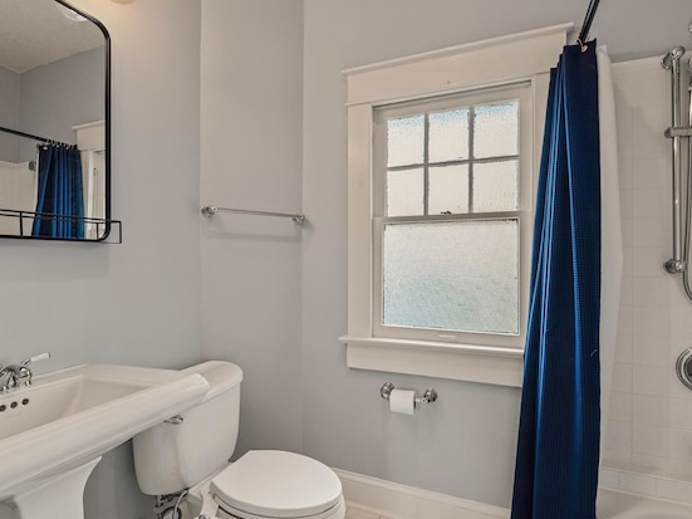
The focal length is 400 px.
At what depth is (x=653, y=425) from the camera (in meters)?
1.45

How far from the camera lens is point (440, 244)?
177 centimetres

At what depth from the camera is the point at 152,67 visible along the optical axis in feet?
5.18

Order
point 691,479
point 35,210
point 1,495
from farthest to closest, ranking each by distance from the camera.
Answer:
point 691,479 → point 35,210 → point 1,495

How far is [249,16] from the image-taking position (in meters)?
1.90

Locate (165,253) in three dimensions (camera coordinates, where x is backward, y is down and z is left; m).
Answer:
(-1.65, -0.03, 0.75)

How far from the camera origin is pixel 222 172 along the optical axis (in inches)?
72.6

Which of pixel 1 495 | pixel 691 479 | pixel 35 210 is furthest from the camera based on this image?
pixel 691 479

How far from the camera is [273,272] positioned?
1.92 meters

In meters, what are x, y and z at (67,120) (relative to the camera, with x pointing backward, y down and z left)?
(-1.27, -0.45, 0.89)

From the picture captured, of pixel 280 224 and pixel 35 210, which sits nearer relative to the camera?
pixel 35 210

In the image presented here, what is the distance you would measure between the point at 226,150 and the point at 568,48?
1411 millimetres

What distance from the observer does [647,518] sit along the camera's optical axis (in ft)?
4.51

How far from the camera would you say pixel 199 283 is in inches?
72.2

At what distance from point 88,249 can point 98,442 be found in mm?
728

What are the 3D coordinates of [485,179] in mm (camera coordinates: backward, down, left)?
(-1702, -340, -590)

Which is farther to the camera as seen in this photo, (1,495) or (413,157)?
(413,157)

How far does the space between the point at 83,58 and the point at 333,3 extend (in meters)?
1.15

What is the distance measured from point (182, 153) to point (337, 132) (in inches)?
27.7

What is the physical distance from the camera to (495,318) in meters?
1.67

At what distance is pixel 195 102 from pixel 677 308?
2068mm

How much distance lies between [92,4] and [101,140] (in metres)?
0.46
